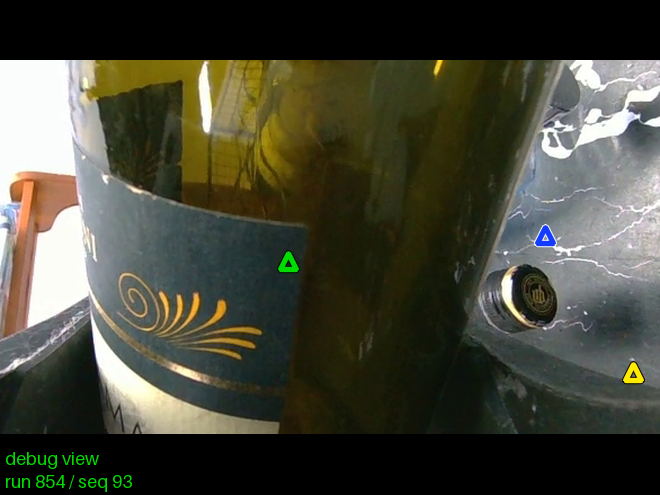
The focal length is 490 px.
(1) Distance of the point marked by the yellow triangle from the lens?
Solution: Approximately 24.1 centimetres.
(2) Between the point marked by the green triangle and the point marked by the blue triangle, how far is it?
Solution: Approximately 25.8 centimetres.
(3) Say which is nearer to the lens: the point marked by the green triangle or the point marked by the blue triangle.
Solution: The point marked by the green triangle.
